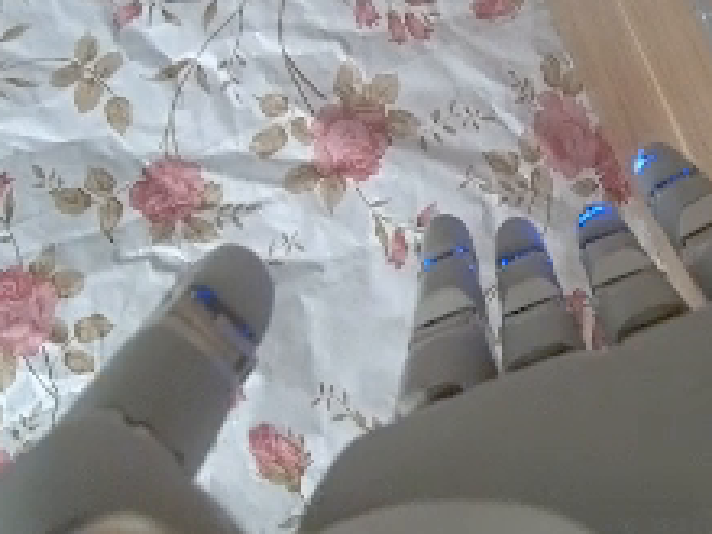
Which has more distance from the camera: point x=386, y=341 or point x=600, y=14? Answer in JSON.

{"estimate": "point x=386, y=341"}

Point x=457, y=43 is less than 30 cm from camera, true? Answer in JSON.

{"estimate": false}

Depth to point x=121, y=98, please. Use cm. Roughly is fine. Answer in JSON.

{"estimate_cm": 54}

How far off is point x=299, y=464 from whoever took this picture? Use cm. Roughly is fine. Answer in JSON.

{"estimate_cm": 51}

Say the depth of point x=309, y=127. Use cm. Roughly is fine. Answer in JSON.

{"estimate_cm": 51}

